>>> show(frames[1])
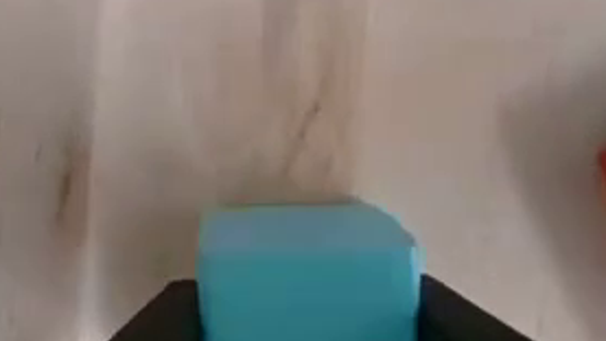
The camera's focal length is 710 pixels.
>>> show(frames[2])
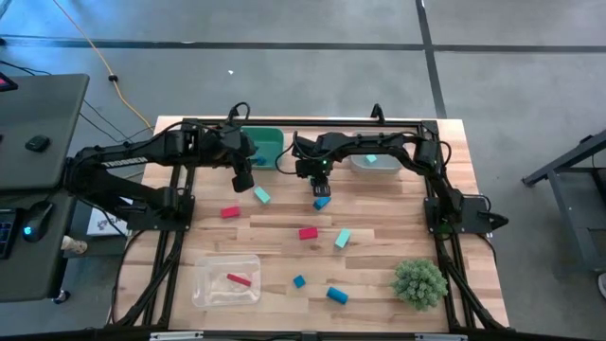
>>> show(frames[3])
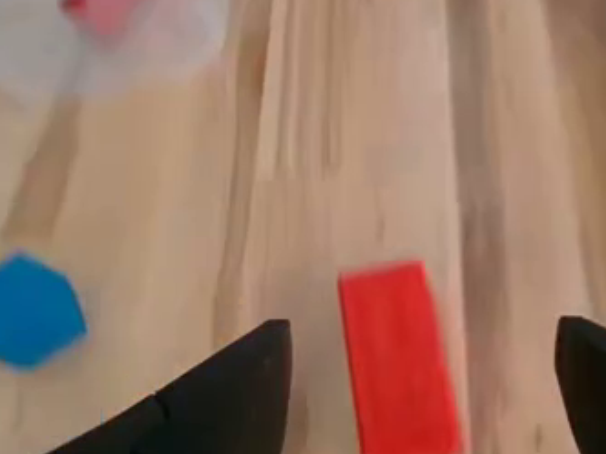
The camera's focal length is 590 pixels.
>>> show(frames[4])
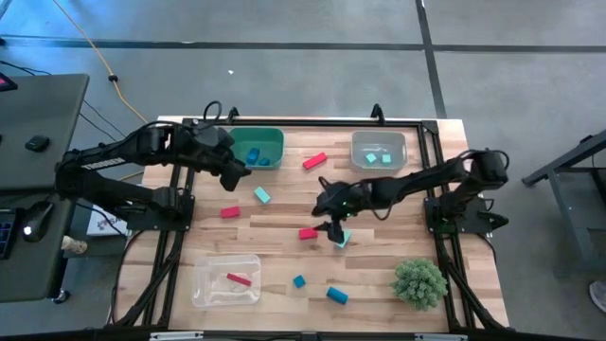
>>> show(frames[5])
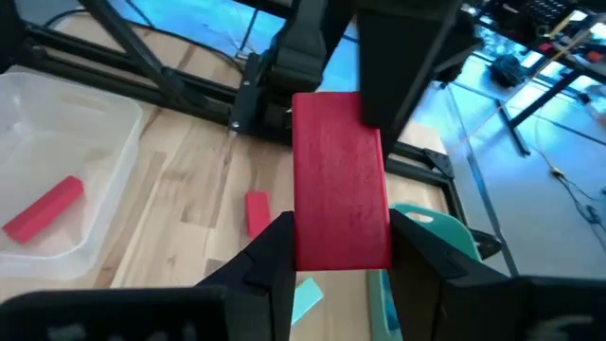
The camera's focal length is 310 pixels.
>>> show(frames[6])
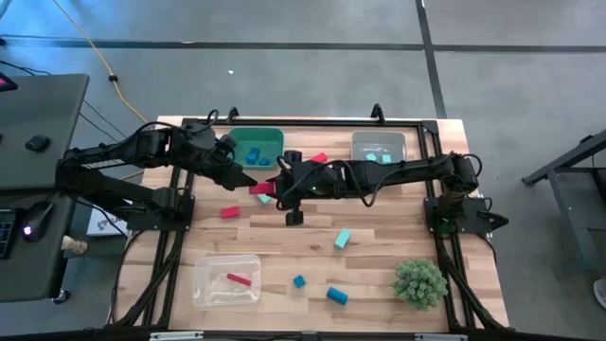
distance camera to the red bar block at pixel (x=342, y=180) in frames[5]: 10cm
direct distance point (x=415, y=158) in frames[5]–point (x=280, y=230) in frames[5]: 58cm
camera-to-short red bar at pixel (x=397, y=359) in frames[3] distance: 18cm
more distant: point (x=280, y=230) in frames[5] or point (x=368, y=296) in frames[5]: point (x=368, y=296) in frames[5]
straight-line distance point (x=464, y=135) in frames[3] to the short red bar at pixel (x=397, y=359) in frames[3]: 11cm
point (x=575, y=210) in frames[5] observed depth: 254cm
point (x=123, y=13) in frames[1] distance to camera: 12cm
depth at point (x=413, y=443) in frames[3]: 17cm
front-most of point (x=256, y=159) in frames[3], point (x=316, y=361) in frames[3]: point (x=316, y=361) in frames[3]
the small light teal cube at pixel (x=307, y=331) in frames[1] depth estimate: 9cm
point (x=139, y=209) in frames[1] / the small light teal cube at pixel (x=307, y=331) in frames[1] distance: 4cm
